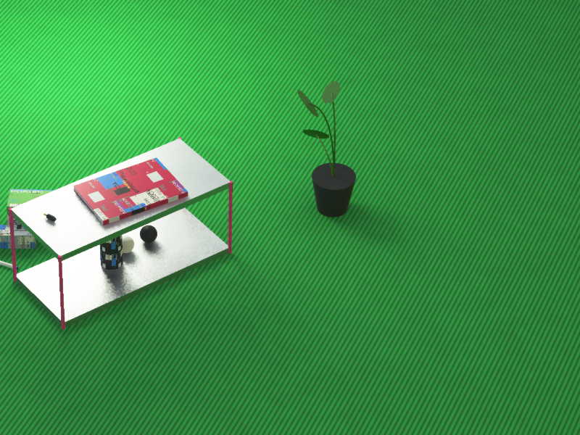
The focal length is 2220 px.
[request] Along the viewing direction, how far away is point [42, 230]? Tell me briefly.
[reply] I'd estimate 5.0 m.
[request] Check: the book at [130, 191] nearer than 10 m to camera? (Y/N)
[reply] Y
[request] What's the camera's distance to the ball at [127, 243]? Tell me briefly.
[reply] That's 5.3 m.
[request] What is the depth value of point [494, 209]? Tell me briefly.
[reply] Close to 5.5 m.
[request] Find the real distance, not the image one, between the book at [130, 191] and point [494, 209]. Tell me briefly.
[reply] Estimated: 0.9 m.
[request] what's the real distance point [182, 143] to point [26, 206]
Tell me briefly.
[reply] 0.4 m or so.
[request] Please report the distance between the lens and point [458, 414]. Tell me briefly.
[reply] Somewhere near 4.9 m.
